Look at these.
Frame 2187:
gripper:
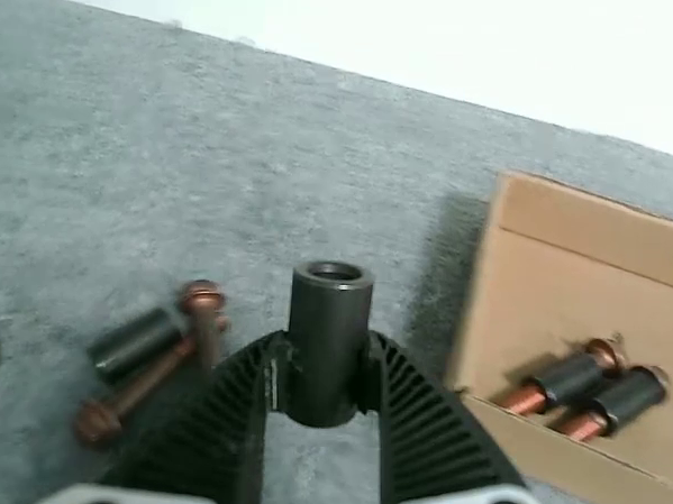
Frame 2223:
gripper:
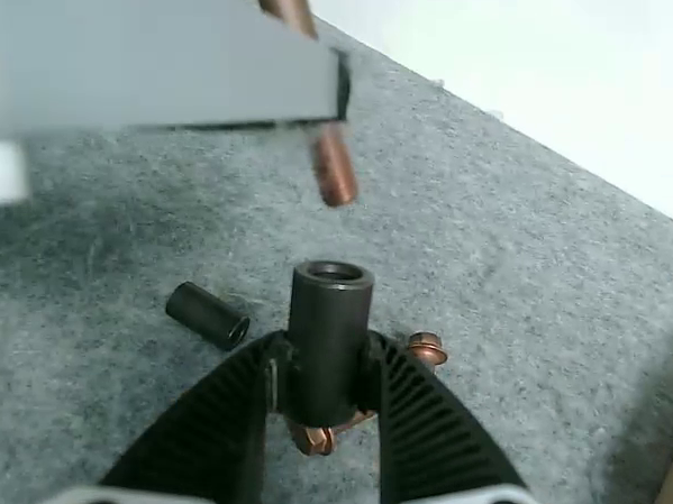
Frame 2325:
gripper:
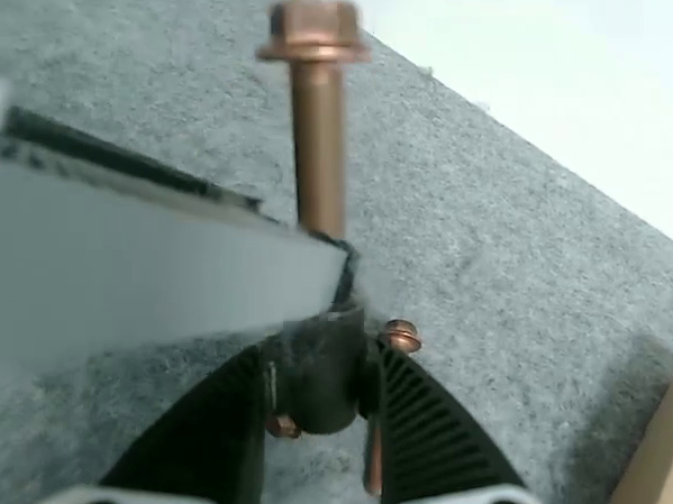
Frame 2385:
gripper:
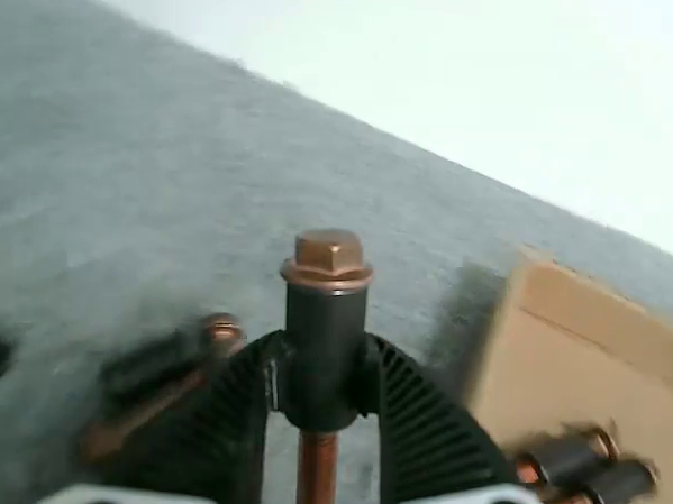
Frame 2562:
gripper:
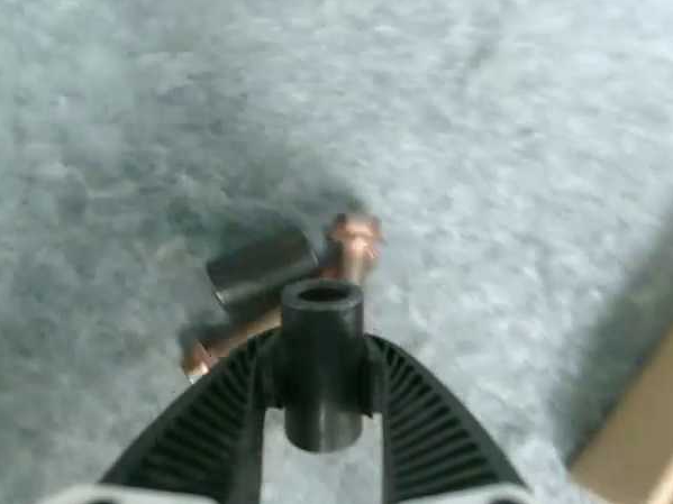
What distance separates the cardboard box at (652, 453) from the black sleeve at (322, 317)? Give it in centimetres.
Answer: ~12.0 centimetres
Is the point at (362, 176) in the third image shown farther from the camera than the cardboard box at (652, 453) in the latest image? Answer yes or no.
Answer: yes
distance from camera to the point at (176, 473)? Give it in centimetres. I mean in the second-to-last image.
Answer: ~7.8 centimetres
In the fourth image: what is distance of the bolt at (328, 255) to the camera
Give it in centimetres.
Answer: ~11.6 centimetres
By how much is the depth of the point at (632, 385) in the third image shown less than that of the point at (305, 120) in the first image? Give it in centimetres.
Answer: 9.1 centimetres
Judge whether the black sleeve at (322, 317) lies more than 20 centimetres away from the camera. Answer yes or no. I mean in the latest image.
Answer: no
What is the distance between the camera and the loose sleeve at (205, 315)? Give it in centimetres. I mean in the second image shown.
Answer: ~22.2 centimetres
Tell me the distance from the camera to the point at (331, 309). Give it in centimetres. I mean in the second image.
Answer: ~11.5 centimetres
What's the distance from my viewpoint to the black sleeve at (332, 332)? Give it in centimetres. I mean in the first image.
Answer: ~11.8 centimetres
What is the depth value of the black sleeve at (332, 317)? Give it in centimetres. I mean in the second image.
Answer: ~11.5 centimetres
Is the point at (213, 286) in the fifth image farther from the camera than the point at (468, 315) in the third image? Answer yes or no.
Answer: no
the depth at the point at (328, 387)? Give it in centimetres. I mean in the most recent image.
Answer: ~10.3 centimetres
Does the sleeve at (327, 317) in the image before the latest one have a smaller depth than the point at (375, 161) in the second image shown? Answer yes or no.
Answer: yes
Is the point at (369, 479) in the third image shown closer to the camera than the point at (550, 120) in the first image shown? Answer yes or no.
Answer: yes
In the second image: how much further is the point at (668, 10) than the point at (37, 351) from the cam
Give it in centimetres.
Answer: ~13.9 centimetres
